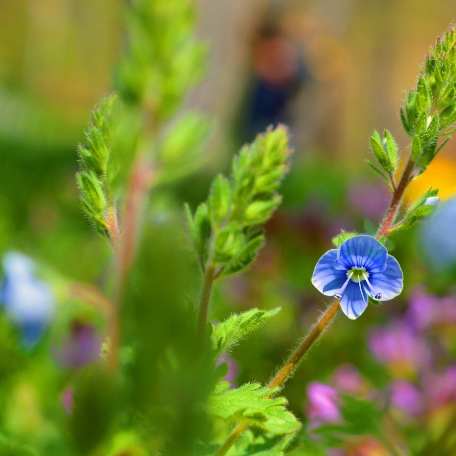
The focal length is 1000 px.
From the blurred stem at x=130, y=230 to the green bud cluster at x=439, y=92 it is 3 cm.
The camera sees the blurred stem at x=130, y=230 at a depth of 9 cm.
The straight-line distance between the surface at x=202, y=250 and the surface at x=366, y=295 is 2 cm.
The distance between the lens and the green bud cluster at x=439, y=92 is 10 cm.
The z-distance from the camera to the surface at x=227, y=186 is 10 cm.
